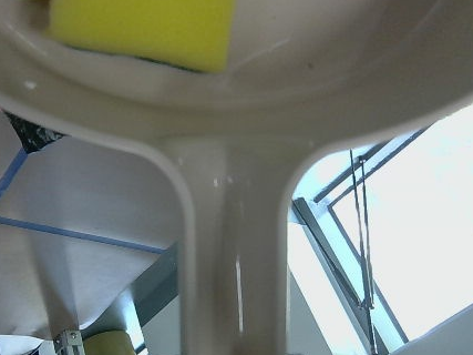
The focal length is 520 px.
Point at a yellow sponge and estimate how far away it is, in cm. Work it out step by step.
Location: (178, 27)
Edges: (49, 29), (229, 29)
Size in pixels = 229 - 49 = 180 px
True size ≈ 6.4 cm
Distance from the camera = focal length × true size / size in pixels = 520 × 6.4 / 180 = 18.5 cm
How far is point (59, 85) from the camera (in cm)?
18.1
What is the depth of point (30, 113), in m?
0.15
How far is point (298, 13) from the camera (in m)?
0.20
